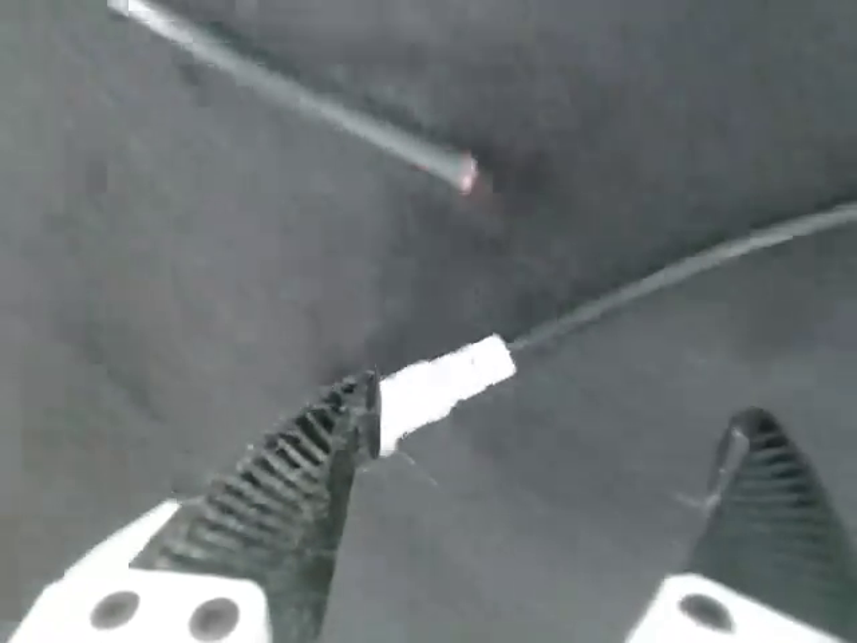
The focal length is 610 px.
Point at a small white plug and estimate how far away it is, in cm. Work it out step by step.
Location: (442, 379)
Edge pixels: (418, 361), (450, 411)
Size in pixels = √((450 - 418)² + (411 - 361)²) = 59 px
True size ≈ 1.4 cm
Depth = focal length · true size / size in pixels = 610 · 1.4 / 59 = 14.5 cm
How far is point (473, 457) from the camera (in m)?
0.142
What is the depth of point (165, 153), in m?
0.122
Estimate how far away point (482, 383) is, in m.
0.134
